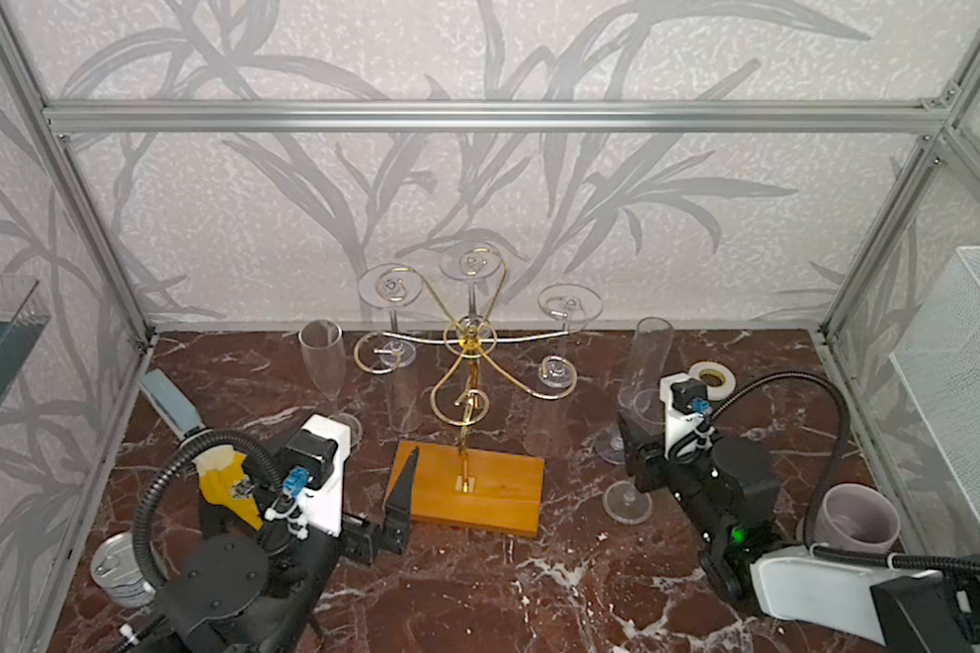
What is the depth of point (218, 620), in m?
0.45
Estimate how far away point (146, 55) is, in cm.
92.4
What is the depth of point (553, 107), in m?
0.97
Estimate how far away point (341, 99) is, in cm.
97.2
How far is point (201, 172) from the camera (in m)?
1.05
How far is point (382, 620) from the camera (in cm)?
91.1
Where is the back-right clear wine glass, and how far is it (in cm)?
(570, 305), 80.2 cm
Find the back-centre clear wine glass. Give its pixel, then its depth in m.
(477, 265), 0.826 m
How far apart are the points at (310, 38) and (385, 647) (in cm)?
76.3
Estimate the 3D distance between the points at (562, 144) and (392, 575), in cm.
64.2
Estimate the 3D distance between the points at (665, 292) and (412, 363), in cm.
56.5
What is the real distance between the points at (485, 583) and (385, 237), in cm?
55.1
